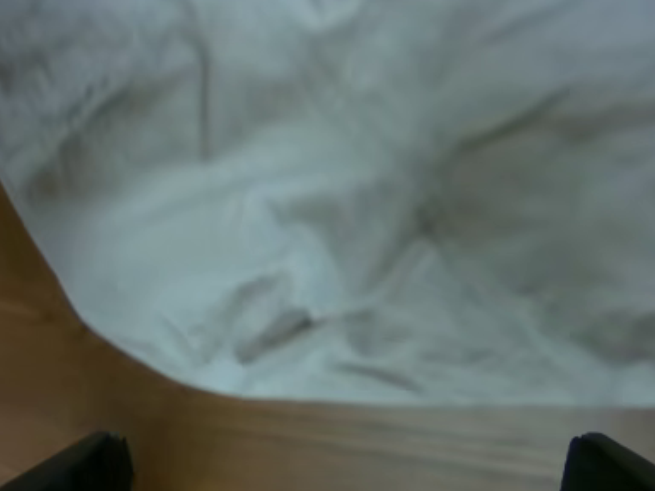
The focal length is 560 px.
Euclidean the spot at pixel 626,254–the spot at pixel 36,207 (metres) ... 0.38
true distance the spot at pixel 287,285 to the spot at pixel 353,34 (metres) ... 0.15
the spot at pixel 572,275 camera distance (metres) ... 0.27
